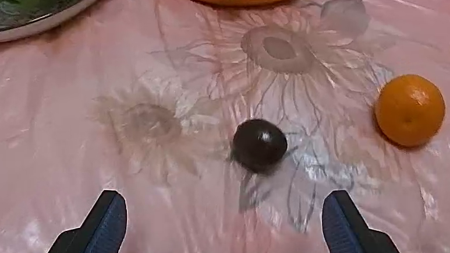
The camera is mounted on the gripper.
Operator: Find the distance between the dark round fruit at x=259, y=146 and the orange at x=408, y=106. (in millimetres) Use a full sentence.
Robot: The straight-line distance between the dark round fruit at x=259, y=146 and the orange at x=408, y=106 is 92 millimeters.
Operator: More than 58 millimeters wide: is that true of the dark round fruit at x=259, y=146?
Robot: no
Operator: At what distance from the camera does the orange at x=408, y=106 appear, in millimetres? Use a full sentence.
Robot: The camera depth at the orange at x=408, y=106 is 187 millimeters.
